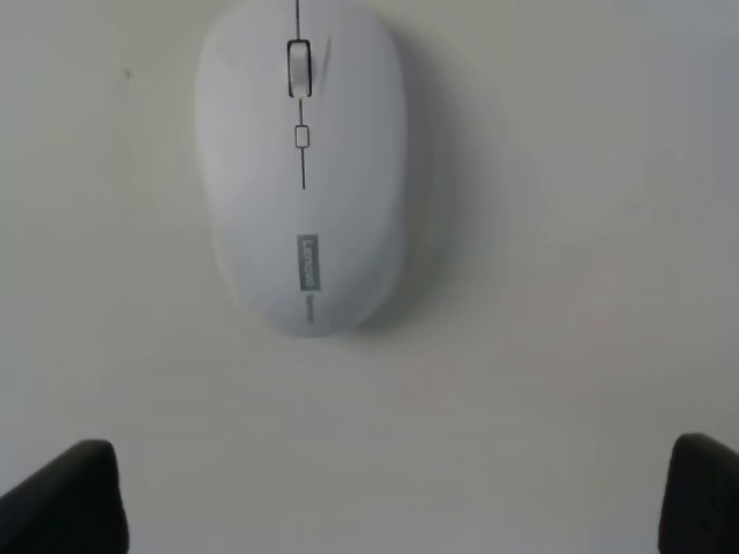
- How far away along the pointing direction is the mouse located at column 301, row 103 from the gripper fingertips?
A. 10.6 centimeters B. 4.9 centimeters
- A
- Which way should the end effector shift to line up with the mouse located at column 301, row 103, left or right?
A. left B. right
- A
